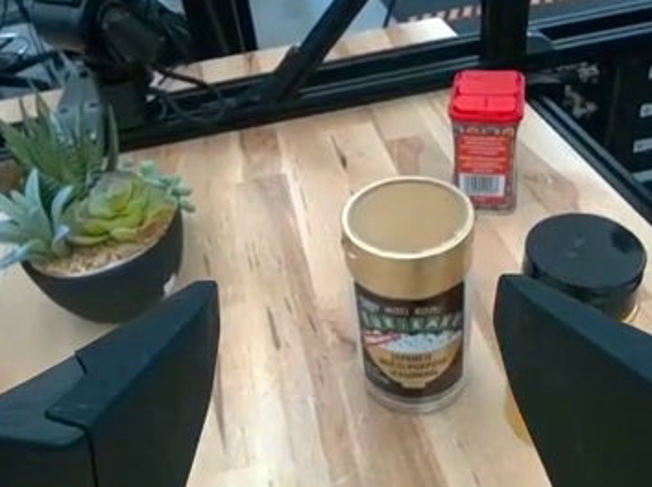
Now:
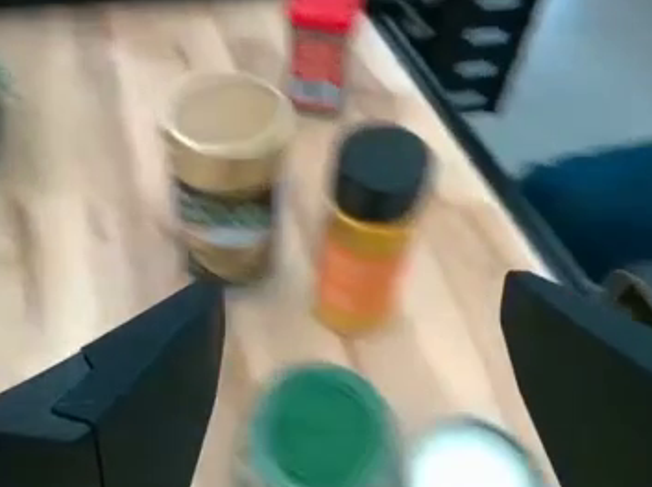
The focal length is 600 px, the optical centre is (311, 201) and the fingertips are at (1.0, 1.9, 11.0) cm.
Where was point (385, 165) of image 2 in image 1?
[579, 256]
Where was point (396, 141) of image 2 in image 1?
[587, 230]
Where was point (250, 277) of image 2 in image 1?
[439, 387]
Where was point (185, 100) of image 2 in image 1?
[361, 205]
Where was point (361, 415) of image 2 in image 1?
out of view
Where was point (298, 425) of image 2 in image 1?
out of view
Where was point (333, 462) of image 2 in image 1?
out of view
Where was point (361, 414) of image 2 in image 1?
out of view
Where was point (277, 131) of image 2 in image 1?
[459, 230]
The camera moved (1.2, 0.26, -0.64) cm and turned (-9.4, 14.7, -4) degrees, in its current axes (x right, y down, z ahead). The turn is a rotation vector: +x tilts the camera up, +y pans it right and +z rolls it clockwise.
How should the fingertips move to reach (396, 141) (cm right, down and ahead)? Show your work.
Match in image 1: (587, 230)
Lens distortion: small, but the parallax is too slight for a reliable depth
Depth by eye: about 26.6 cm
Right of the camera = (x - centre x) * depth / focal length = (396 - 311) * 26.6 / 600 = 3.8 cm
Down from the camera = (y - centre y) * depth / focal length = (141 - 201) * 26.6 / 600 = -2.7 cm
Offset = (right, down, depth) - fingertips = (3.8, -2.7, 26.6) - (1.0, 1.9, 11.0) = (2.8, -4.6, 15.6) cm
Between the fingers? no
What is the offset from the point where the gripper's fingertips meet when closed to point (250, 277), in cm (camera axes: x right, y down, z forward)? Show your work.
Match in image 1: (439, 387)
Lens distortion: small, but the parallax is too slight for a reliable depth
Depth by eye: about 32.0 cm
Right of the camera = (x - centre x) * depth / focal length = (250 - 311) * 32.0 / 600 = -3.3 cm
Down from the camera = (y - centre y) * depth / focal length = (277 - 201) * 32.0 / 600 = 4.1 cm
Offset = (right, down, depth) - fingertips = (-3.3, 4.1, 32.0) - (1.0, 1.9, 11.0) = (-4.3, 2.2, 21.0) cm
Between the fingers? no
